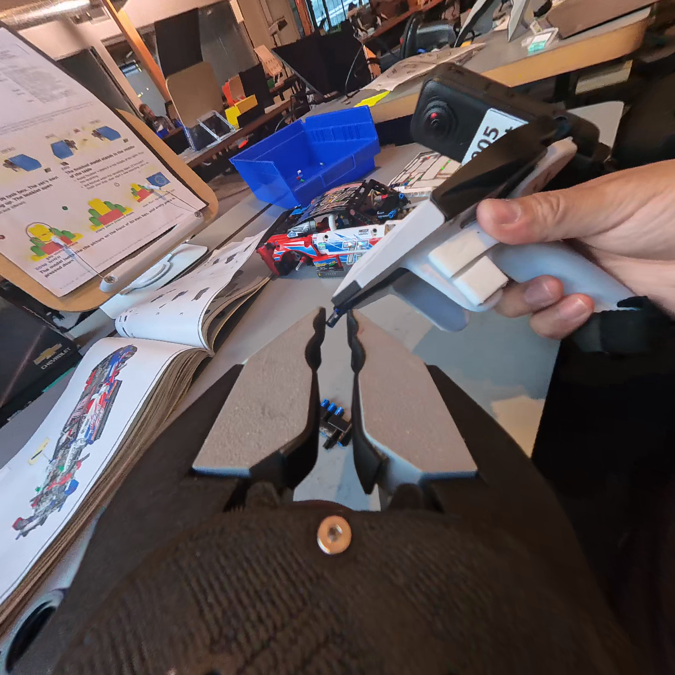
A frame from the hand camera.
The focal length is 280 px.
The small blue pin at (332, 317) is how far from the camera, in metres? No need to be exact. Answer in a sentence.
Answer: I'd estimate 0.15 m.
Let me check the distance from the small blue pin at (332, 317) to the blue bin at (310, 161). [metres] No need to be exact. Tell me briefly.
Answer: Best guess: 0.76 m.
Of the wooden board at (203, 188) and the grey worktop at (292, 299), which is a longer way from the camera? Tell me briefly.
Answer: Probably the wooden board.
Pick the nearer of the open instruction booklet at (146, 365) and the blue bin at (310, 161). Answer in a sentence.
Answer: The open instruction booklet is nearer the lens.
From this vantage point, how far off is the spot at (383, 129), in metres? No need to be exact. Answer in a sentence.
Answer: I'd estimate 0.63 m.
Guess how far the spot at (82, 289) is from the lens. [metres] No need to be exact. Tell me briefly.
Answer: 0.43 m or so.
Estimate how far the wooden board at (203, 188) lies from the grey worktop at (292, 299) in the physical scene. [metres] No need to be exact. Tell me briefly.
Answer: 0.37 m or so.
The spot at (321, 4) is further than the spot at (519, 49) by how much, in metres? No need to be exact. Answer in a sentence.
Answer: It's 4.03 m farther away.
